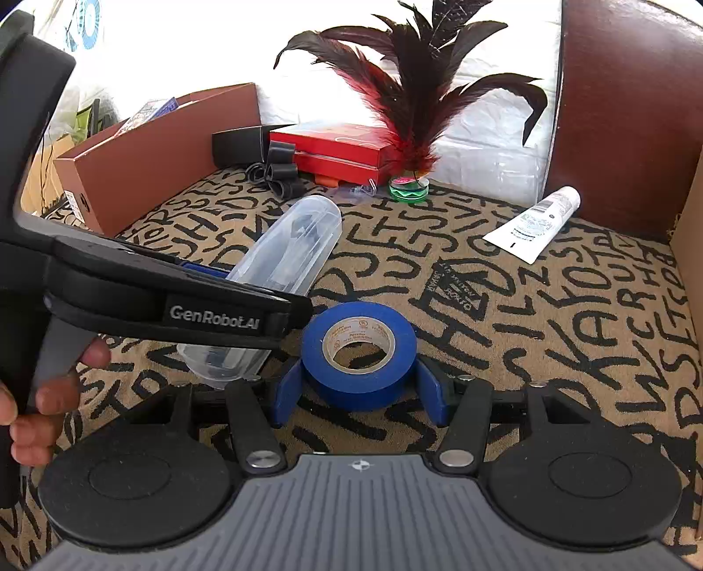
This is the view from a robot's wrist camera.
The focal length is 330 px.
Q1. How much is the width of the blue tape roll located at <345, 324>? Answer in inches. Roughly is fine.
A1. ~2 inches

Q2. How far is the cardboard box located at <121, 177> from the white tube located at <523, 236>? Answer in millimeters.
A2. ~407 millimeters

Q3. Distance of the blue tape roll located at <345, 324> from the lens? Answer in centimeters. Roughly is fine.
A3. ~15 centimeters

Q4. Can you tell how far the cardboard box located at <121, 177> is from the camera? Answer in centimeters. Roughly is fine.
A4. ~28 centimeters

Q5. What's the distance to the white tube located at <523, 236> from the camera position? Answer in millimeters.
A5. ~237 millimeters

